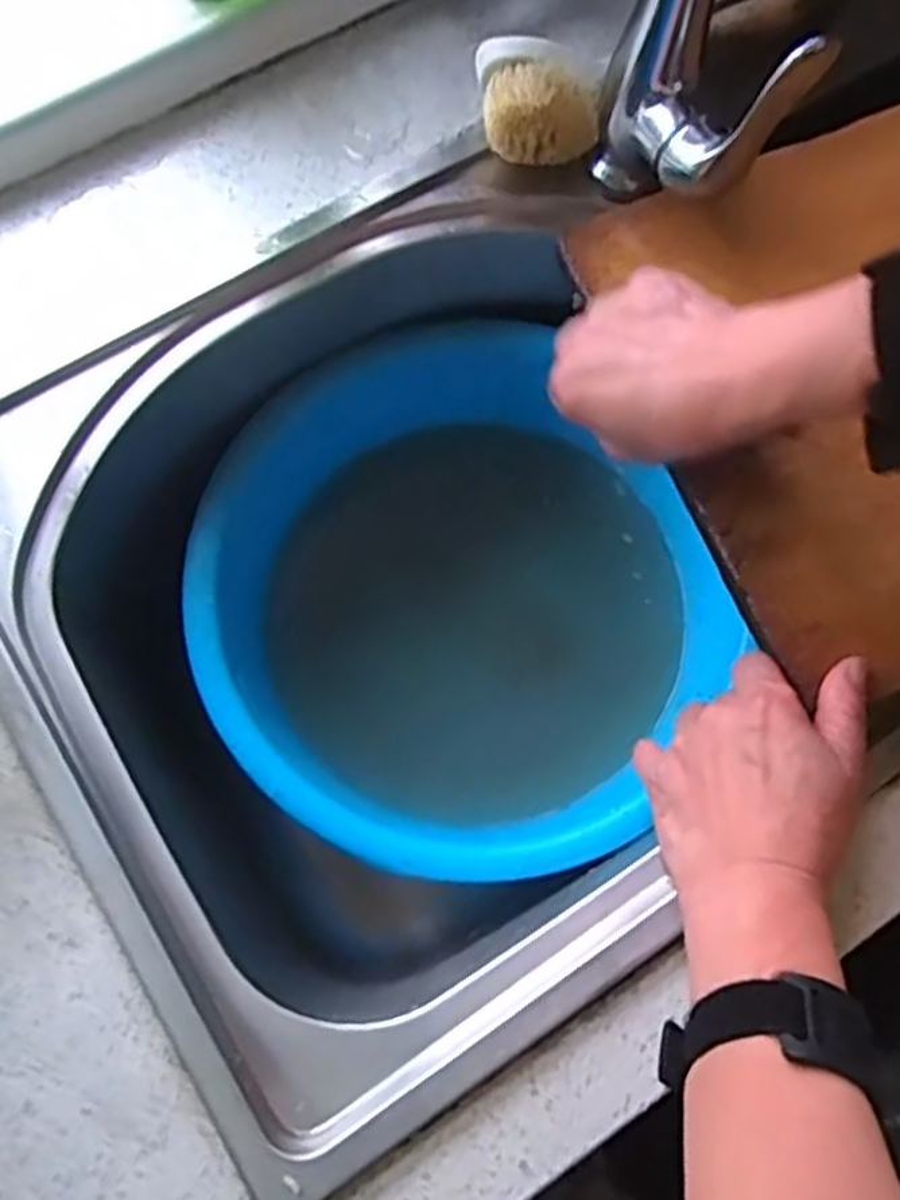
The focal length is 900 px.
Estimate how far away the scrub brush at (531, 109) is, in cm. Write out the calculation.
Opposite edges: (539, 37), (539, 167)
True span parallel to the image plane ≈ 7.3 cm
Span in the image = 167 − 37 = 130 px
Depth = focal length × true span ÷ span in the image = 900 × 7.3 ÷ 130 = 50.5 cm
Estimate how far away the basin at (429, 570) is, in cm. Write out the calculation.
Opposite edges: (182, 629), (751, 629)
True span parallel to the image plane ≈ 35.5 cm
Span in the image = 751 − 182 = 569 px
Depth = focal length × true span ÷ span in the image = 900 × 35.5 ÷ 569 = 56.2 cm
